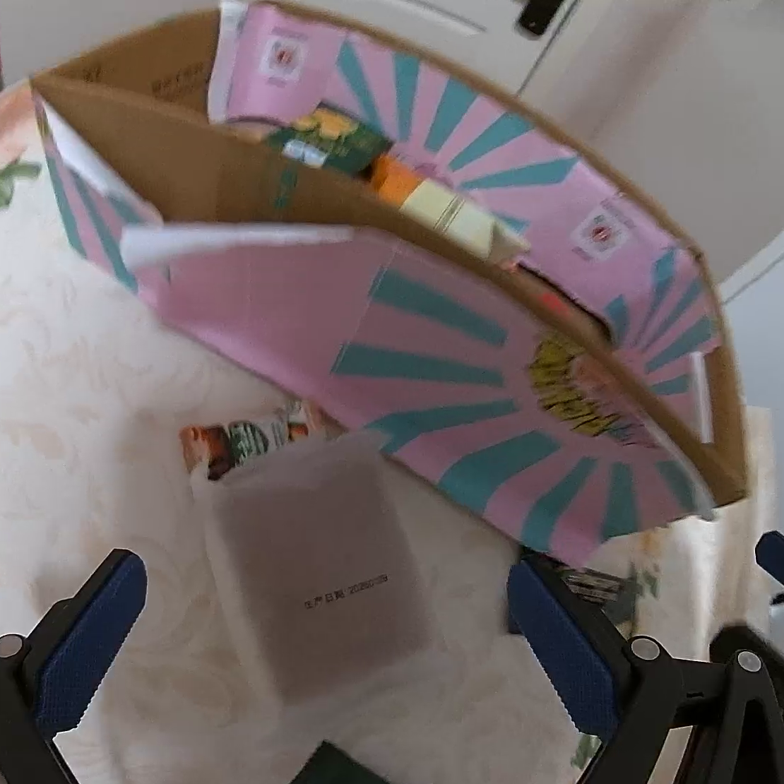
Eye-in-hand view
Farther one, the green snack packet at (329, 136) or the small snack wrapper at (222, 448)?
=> The green snack packet
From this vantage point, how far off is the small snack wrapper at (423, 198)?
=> 177 mm
